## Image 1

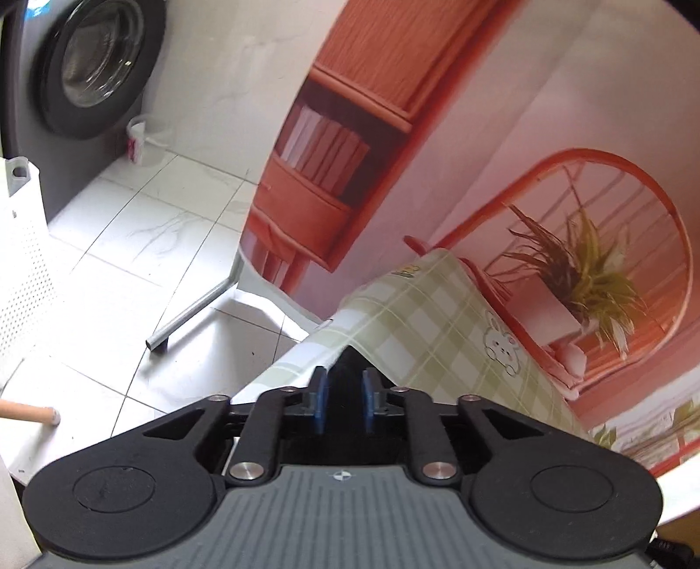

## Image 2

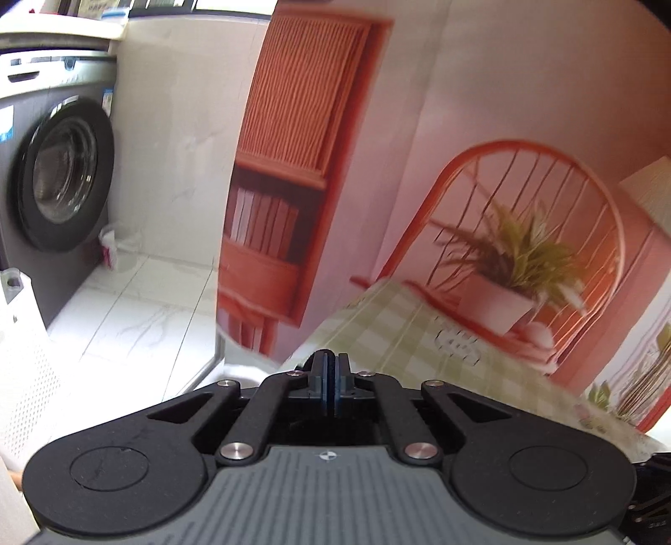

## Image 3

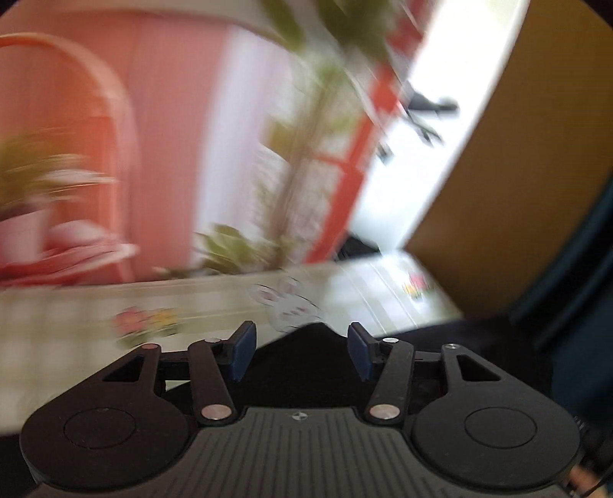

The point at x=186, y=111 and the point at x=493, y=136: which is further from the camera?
point at x=493, y=136
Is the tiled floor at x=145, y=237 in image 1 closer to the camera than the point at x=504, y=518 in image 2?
No
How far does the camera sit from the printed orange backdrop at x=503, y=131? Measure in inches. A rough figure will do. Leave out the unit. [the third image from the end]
13
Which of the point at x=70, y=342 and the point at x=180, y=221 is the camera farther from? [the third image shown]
point at x=180, y=221
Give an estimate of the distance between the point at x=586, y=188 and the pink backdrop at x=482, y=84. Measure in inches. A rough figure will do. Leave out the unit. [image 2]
9
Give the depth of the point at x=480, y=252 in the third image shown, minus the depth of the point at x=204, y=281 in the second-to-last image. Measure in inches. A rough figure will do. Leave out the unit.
-25
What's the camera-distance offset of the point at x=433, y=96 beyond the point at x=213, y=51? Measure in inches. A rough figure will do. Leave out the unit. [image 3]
9
